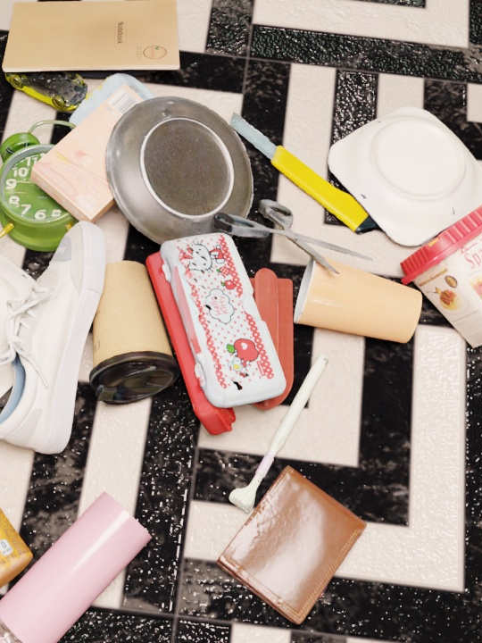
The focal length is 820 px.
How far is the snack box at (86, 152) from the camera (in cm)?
89.8
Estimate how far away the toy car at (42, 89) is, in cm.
98.6
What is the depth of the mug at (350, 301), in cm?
87.8
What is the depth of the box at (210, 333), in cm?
83.1
